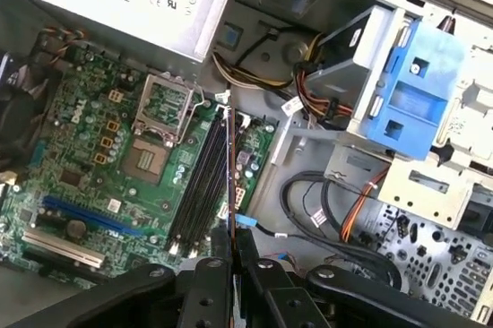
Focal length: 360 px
### From the viewpoint of someone looking back toward the camera, is the motherboard @ (121,191) on their left or right?
right

### If this photo were printed on thin paper and viewed from the printed side, on which side would the motherboard @ (121,191) be: right or left?
left

